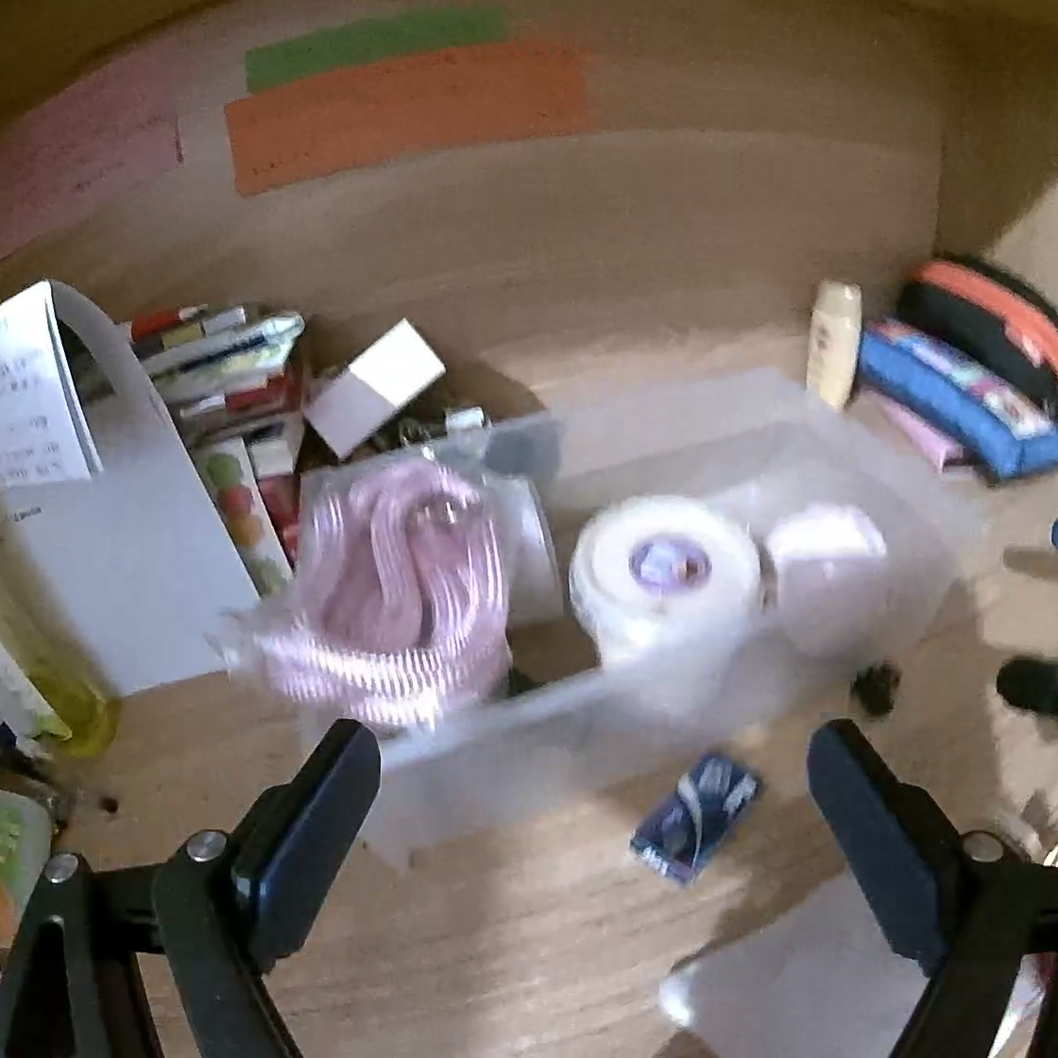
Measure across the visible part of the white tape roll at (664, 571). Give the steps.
True size ~ 7.0 cm
Edge pixels: (571, 596), (753, 543)
Size in the image = sqrt((753 - 571)**2 + (596 - 543)**2) = 190 px
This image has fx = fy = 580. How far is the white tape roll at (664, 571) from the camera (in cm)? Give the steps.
Distance = focal length * true size / size in the image = 580 * 7.0 / 190 = 21.4 cm
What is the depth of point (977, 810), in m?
0.187
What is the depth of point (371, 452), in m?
0.281
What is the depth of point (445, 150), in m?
0.255
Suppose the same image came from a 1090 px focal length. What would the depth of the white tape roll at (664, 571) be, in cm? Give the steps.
Distance = focal length * true size / size in the image = 1090 * 7.0 / 190 = 40.2 cm
